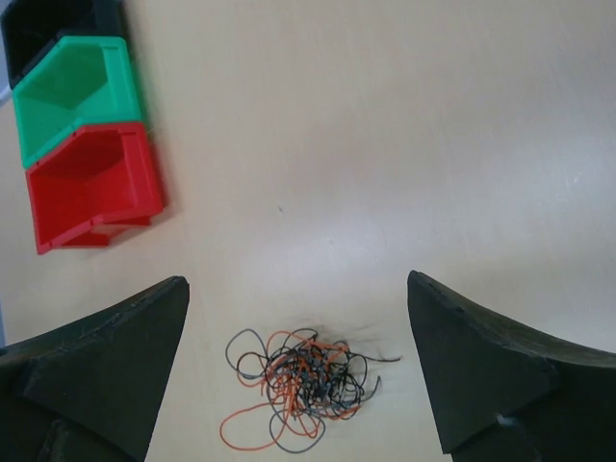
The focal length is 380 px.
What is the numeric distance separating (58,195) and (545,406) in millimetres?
607

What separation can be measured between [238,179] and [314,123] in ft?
0.35

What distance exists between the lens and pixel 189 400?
0.46 m

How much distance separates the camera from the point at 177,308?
13.7cm

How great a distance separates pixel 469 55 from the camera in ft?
1.03

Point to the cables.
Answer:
(298,386)

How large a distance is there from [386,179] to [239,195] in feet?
0.56

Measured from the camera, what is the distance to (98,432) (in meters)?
0.09

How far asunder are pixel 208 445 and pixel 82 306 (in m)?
0.29

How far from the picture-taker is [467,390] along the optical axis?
0.306 feet

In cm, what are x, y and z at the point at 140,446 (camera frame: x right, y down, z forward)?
(-4.8, 6.0, 10.7)

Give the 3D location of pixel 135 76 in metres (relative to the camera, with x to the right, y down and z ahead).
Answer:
(-0.240, -0.216, 0.518)

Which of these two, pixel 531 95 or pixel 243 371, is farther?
pixel 243 371

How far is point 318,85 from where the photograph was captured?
381 millimetres

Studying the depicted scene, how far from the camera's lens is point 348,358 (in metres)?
0.36

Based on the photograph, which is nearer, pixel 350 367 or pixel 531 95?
pixel 531 95

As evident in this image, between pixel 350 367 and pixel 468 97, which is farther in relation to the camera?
pixel 350 367

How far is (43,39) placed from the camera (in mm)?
566
